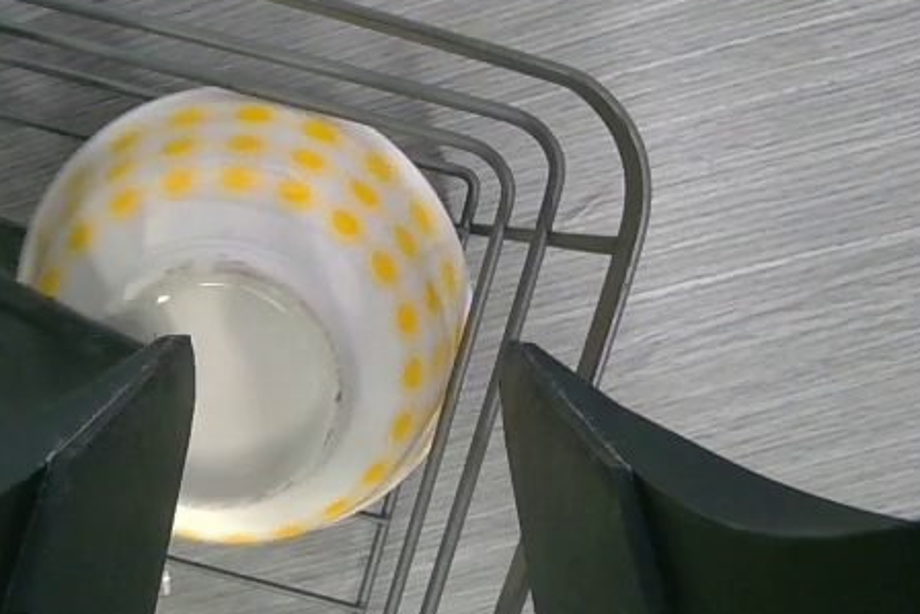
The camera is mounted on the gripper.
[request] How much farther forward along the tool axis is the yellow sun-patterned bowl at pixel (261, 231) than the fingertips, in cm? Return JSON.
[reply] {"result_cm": 2.9}
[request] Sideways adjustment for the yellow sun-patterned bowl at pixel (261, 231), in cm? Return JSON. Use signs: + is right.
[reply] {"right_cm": -1.7}
